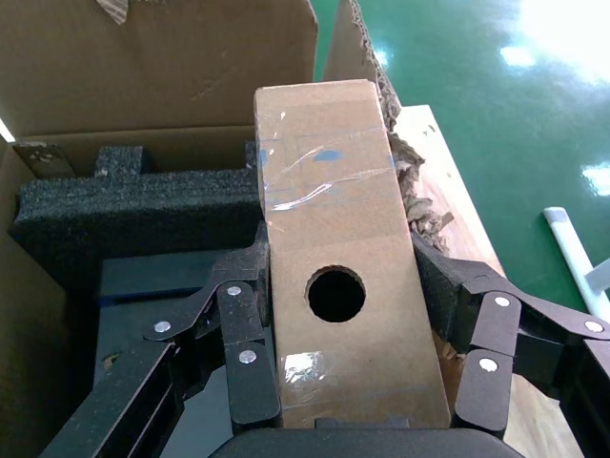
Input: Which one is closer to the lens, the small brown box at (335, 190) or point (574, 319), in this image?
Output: point (574, 319)
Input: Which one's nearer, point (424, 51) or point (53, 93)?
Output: point (53, 93)
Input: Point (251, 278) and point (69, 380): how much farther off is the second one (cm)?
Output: 30.4 cm
